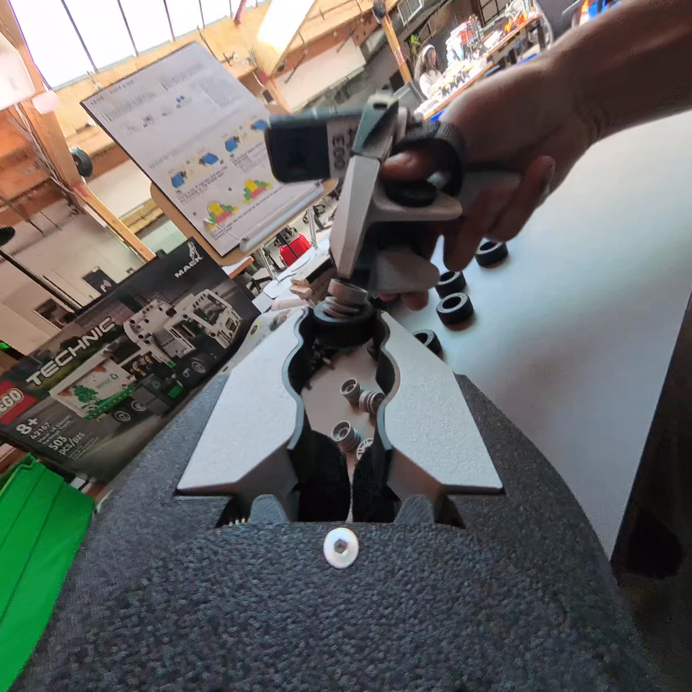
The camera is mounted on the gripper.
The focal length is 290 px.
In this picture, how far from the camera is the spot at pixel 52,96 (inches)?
119.2 inches

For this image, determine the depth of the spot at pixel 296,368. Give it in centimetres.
10.2 centimetres

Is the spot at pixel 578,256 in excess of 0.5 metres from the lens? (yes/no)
No

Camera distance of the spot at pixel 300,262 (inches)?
28.7 inches

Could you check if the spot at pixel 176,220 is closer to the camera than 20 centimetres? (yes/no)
No

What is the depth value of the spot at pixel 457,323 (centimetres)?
25.7 centimetres

